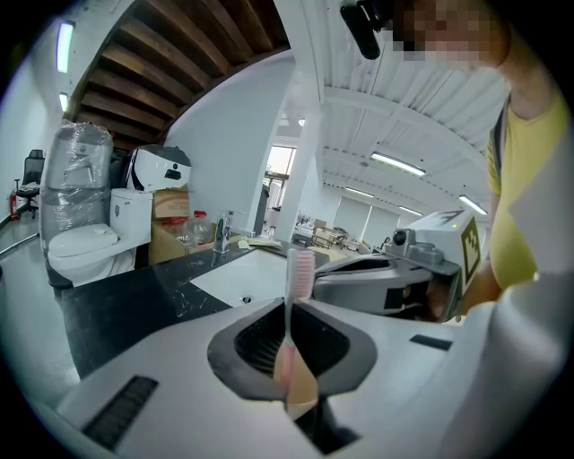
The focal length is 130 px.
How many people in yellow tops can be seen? There is one person in a yellow top.
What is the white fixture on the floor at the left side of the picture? A toilet
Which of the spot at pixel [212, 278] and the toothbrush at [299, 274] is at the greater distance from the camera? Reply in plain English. Of the spot at pixel [212, 278] and the toothbrush at [299, 274], the one farther from the camera is the spot at pixel [212, 278].
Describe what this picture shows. A fisheye view from a gripper holding a pink toothbrush near a sink set in a dark countertop, with a toilet to the left and a person in a yellow top to the right, inside a large white room.
